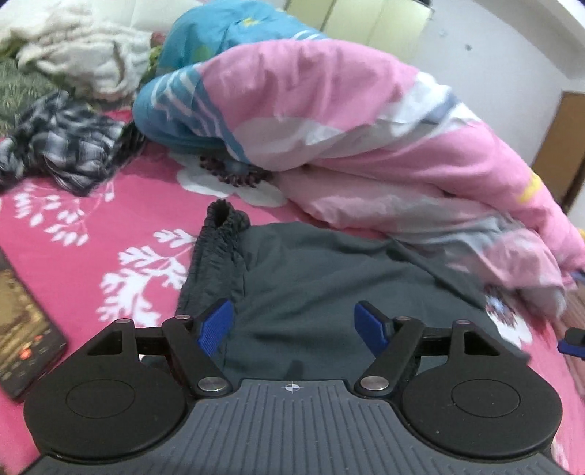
Pixel (289, 181) has a depth from the camera of 17.3 inches.
Along the camera's viewing axis, pixel (445, 320) is 12.4 inches out.
The difference in camera distance, pixel (263, 236) minus pixel (161, 289), is 3.4 inches.
Between pixel (151, 238) and pixel (132, 310), the one that comes first in depth is pixel (132, 310).
The distance of pixel (289, 181) from pixel (161, 289) is about 11.2 inches.
